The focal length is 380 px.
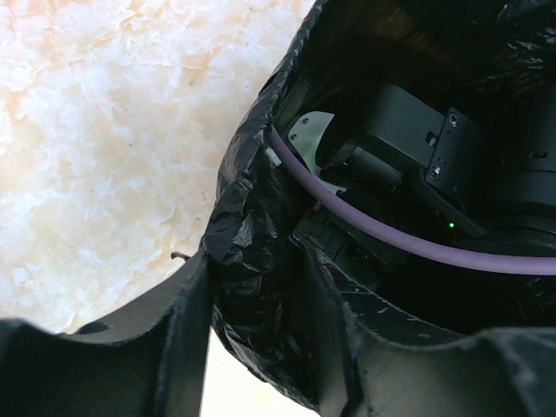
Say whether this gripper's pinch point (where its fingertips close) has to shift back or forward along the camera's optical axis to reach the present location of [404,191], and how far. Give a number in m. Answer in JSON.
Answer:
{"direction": "forward", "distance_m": 0.088}

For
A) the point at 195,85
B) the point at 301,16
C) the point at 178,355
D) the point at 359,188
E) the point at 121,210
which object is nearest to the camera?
the point at 178,355

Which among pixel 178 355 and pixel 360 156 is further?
pixel 360 156

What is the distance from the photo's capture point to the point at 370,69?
258 mm

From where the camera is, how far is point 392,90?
0.211 m

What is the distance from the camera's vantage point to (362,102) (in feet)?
0.708

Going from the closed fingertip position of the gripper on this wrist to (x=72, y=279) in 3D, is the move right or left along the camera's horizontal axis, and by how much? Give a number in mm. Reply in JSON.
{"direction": "left", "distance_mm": 203}

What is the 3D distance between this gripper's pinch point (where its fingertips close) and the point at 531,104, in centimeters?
16.5

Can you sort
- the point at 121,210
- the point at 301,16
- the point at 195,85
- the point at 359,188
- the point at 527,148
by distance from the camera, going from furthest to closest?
1. the point at 301,16
2. the point at 195,85
3. the point at 121,210
4. the point at 359,188
5. the point at 527,148

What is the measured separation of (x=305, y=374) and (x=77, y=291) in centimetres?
32.0

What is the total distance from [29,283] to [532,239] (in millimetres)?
415

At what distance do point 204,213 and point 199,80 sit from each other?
0.156 meters

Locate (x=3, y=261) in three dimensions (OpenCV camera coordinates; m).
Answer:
(-0.273, 0.052, 0.357)

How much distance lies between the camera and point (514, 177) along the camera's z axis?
18.8 cm

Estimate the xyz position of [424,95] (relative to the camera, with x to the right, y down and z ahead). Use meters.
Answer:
(0.114, -0.089, 0.299)

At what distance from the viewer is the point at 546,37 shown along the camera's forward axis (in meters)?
0.228

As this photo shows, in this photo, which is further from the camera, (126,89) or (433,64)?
(126,89)

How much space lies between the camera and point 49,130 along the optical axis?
382mm

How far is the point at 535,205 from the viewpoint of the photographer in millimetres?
177

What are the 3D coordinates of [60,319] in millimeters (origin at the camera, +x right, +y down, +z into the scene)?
(-220, 112, 365)

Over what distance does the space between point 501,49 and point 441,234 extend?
4.86 inches

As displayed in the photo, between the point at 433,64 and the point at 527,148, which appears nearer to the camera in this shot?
the point at 527,148

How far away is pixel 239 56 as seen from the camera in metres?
0.451

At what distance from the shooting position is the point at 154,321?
76 mm

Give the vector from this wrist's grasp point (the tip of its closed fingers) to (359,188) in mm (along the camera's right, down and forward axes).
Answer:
(60, -33, 98)

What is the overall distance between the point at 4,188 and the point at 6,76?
119mm

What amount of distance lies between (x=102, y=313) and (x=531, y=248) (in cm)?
36.9
